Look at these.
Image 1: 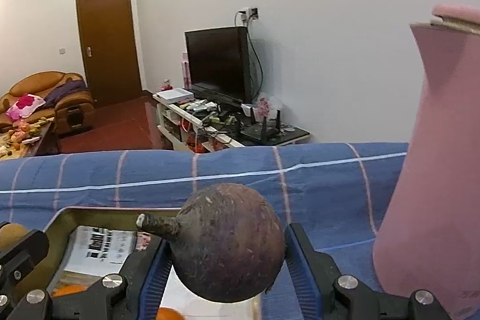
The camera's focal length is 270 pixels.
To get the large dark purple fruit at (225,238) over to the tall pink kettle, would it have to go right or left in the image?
Right

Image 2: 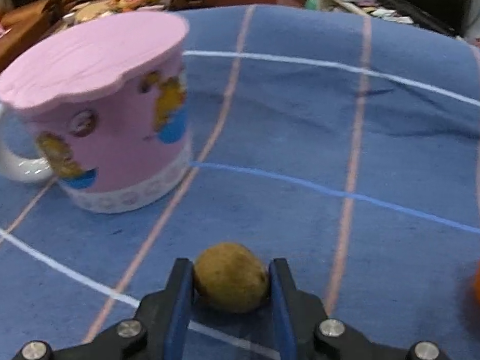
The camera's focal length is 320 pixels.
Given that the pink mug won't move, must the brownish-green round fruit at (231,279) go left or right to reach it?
Left

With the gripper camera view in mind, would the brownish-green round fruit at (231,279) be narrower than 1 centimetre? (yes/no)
No

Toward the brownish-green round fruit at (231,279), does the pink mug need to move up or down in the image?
Down

